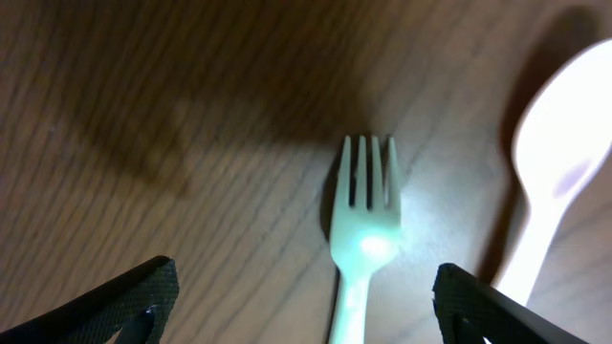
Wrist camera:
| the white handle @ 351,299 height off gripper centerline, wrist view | Down by 0.032 m |
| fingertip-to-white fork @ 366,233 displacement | Right by 0.022 m, up by 0.006 m, forward by 0.018 m |
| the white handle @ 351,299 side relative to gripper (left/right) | Right |
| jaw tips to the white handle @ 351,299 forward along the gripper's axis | 0.024 m |
